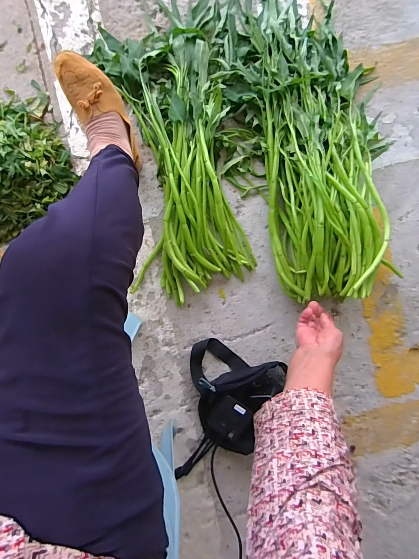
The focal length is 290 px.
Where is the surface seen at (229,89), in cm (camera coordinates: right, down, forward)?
(4.3, -41.0, 60.6)

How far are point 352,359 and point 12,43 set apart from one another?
102.8cm

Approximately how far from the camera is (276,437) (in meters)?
0.35

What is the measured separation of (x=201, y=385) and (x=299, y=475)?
366 mm

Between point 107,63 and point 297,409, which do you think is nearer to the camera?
point 297,409

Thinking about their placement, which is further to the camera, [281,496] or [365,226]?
[365,226]

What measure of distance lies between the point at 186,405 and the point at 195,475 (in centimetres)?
17.1

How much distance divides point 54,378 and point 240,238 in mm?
493

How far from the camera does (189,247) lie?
2.003 ft

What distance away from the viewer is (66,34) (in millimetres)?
579

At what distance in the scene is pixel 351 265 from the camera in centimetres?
55.9

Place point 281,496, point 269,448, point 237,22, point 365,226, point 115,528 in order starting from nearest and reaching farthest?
point 115,528
point 281,496
point 269,448
point 365,226
point 237,22

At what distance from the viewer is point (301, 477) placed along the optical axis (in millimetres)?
293

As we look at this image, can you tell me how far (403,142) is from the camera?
0.68 m

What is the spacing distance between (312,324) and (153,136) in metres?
0.51

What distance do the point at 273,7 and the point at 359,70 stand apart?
9.33 inches

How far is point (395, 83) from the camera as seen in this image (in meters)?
0.66

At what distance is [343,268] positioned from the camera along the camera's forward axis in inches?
22.16

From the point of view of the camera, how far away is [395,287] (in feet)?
2.30

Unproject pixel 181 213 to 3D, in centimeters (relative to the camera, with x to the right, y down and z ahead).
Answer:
(-5.9, -13.9, 59.5)

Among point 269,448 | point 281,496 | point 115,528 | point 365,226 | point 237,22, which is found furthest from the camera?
point 237,22

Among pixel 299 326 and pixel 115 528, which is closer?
pixel 115 528

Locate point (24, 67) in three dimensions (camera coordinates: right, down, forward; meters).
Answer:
(-0.393, -0.449, 0.577)
